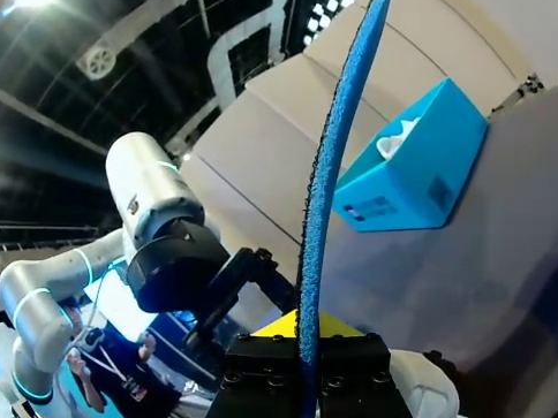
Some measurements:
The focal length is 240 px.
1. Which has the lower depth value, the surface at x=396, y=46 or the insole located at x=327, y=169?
The insole located at x=327, y=169
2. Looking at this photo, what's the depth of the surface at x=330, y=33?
187.2 cm
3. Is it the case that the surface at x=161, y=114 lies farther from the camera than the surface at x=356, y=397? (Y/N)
Y
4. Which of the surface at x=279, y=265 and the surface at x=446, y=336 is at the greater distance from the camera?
The surface at x=279, y=265
